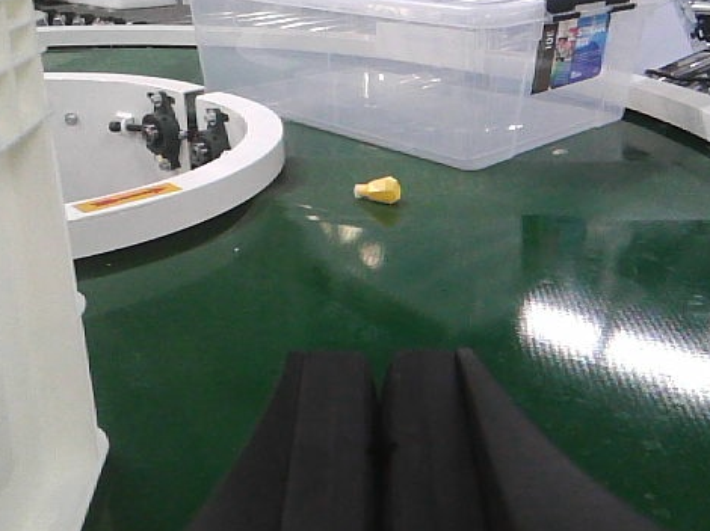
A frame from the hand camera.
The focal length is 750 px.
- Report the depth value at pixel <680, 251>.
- 59.6cm
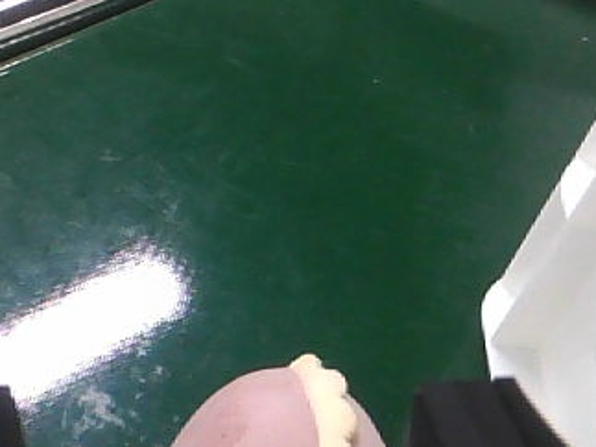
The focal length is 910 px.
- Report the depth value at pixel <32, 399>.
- 32.8cm
